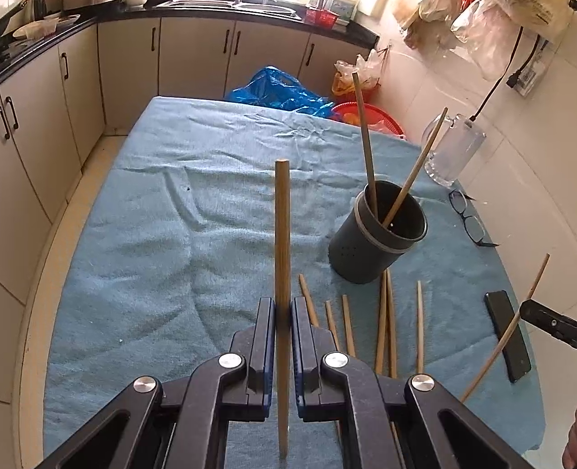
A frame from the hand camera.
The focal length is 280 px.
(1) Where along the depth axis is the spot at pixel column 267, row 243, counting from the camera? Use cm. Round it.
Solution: About 32cm.
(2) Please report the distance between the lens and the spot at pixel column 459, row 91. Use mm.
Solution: Somewhere near 672mm.
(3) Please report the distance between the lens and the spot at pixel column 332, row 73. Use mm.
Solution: Roughly 1273mm.
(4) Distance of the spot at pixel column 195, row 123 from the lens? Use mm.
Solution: 435mm or so.
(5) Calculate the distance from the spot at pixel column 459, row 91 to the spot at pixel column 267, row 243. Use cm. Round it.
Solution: Around 81cm, point to point.
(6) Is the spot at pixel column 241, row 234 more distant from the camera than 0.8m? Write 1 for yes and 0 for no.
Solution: 0
